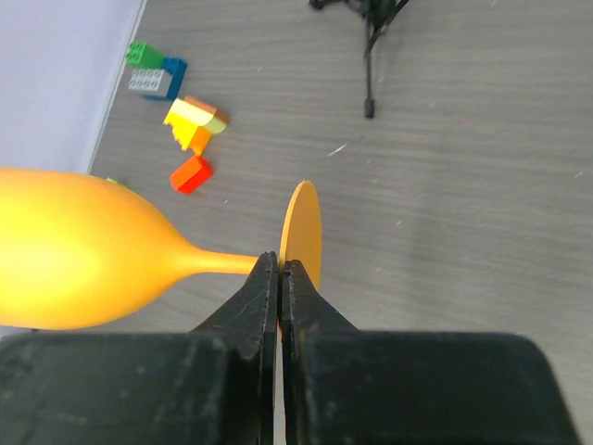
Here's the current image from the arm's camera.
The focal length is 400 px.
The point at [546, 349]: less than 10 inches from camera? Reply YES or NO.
NO.
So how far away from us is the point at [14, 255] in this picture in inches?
6.4 inches.
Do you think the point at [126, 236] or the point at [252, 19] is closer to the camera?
The point at [126, 236].
